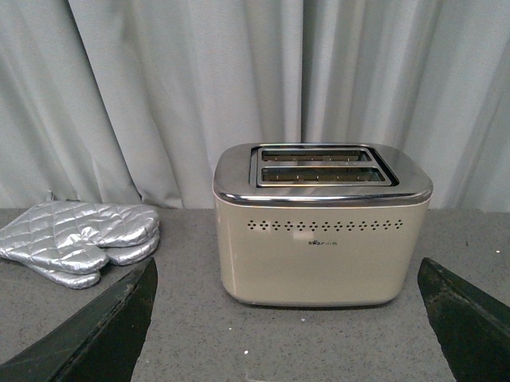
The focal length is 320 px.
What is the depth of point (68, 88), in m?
0.50
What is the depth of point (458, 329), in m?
0.08
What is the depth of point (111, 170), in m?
0.58
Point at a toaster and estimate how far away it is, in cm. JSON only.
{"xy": [319, 230], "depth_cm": 34.3}
